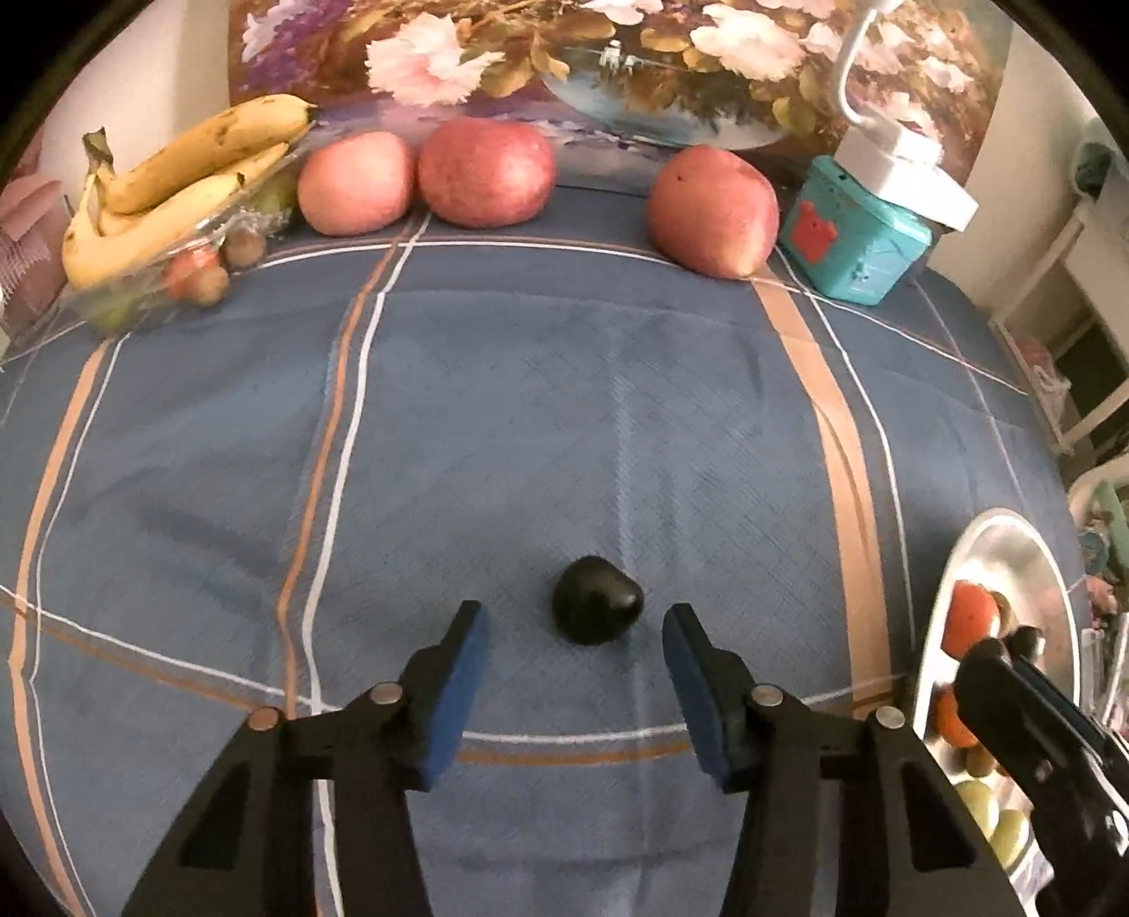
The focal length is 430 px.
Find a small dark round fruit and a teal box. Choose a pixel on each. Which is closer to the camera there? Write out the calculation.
Small dark round fruit: at (598, 599), depth: about 11.5 cm
Teal box: at (852, 243), depth: about 18.6 cm
Comparison: 11.5 < 18.6
Closer to the camera: small dark round fruit
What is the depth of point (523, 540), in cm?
13.5
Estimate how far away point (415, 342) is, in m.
0.16
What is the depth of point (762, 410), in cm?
16.4
